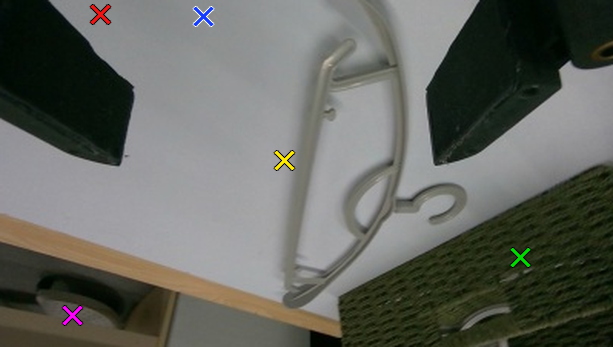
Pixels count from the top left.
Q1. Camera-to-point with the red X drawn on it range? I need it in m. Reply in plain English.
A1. About 0.211 metres.

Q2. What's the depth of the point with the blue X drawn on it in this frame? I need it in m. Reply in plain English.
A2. Somewhere near 0.214 metres.

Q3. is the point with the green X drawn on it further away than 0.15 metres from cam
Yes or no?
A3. yes

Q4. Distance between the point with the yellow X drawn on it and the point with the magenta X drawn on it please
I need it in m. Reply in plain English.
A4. They're about 1.823 metres apart.

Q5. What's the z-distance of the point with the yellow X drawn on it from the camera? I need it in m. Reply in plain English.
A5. Maybe 0.306 metres.

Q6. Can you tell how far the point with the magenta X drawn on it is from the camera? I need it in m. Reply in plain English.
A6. Somewhere near 1.594 metres.

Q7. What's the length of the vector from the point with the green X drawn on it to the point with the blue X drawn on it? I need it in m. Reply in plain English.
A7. Roughly 0.370 metres in a straight line.

